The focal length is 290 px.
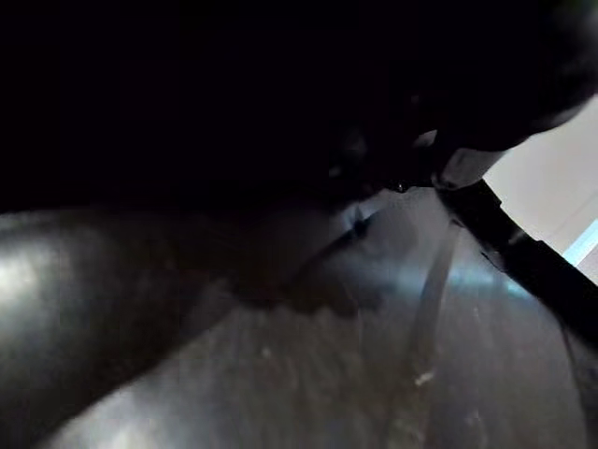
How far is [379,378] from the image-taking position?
0.070 m

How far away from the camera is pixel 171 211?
0.217 feet

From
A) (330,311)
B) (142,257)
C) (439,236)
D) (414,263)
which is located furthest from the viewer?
(439,236)

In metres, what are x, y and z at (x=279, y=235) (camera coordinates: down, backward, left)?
(-0.002, -0.083, 0.007)

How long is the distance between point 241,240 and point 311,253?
0.022 meters

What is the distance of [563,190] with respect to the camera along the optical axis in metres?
0.614

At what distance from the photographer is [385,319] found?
0.286 ft

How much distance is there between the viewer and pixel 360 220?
0.112 metres

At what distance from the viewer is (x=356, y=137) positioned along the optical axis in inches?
3.25

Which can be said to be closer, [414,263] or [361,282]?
[361,282]

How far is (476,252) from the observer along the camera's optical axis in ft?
0.517

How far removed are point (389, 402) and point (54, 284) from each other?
69 millimetres

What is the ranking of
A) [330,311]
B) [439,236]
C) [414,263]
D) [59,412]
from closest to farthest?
[59,412], [330,311], [414,263], [439,236]

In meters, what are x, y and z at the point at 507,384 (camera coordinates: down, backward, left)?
(0.055, -0.113, -0.078)

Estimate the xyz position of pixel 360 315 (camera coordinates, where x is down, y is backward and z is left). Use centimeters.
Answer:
(2.1, -8.3, -1.5)

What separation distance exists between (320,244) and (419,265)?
5.0 cm

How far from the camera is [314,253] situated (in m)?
0.087

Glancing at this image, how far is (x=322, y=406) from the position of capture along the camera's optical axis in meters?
0.060

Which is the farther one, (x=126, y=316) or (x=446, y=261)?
(x=446, y=261)

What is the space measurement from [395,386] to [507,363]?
3.18 inches

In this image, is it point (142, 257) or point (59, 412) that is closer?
point (59, 412)

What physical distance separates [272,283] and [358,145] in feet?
0.155
